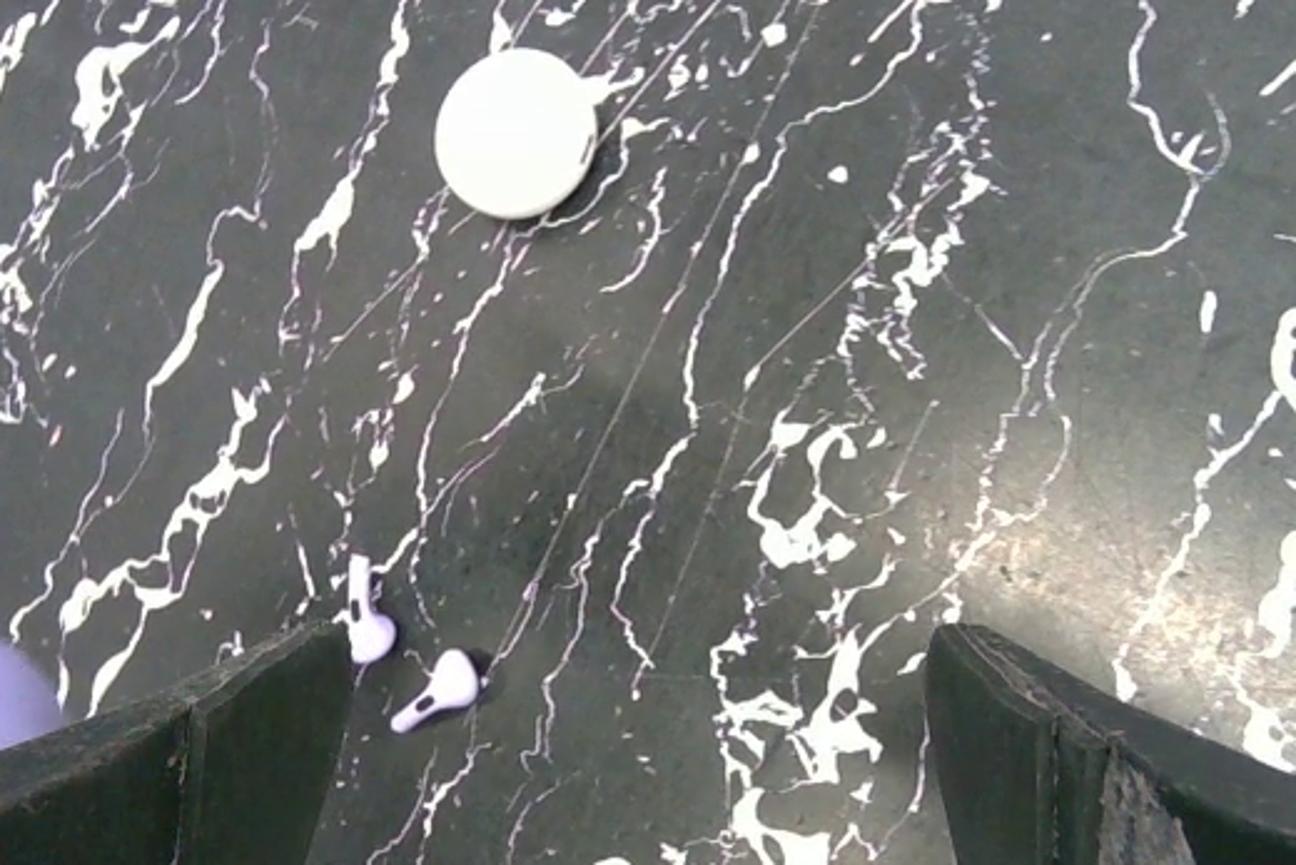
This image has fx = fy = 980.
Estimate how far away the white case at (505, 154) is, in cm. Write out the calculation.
True size ≈ 4.9 cm
Opposite edges: (478, 209), (554, 58)
Size in the image = sqrt((554 - 478)^2 + (209 - 58)^2) = 169 px
Distance = focal length * true size / size in the image = 980 * 4.9 / 169 = 28.4 cm
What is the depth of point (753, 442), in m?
0.272
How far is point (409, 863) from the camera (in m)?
0.292
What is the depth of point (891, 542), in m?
0.258
